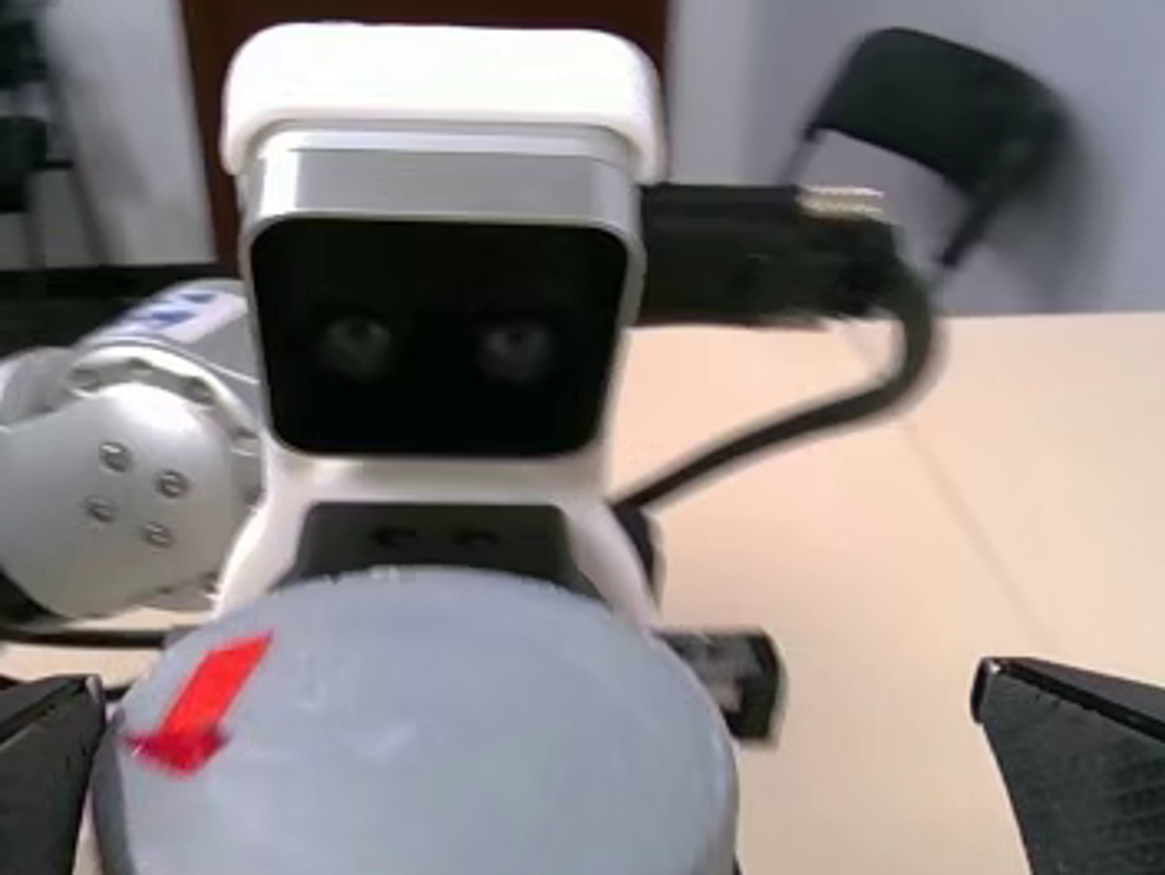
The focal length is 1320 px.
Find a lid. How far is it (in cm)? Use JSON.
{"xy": [443, 830], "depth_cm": 8.6}
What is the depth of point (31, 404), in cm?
23.8
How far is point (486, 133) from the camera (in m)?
0.14
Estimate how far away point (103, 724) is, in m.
0.10
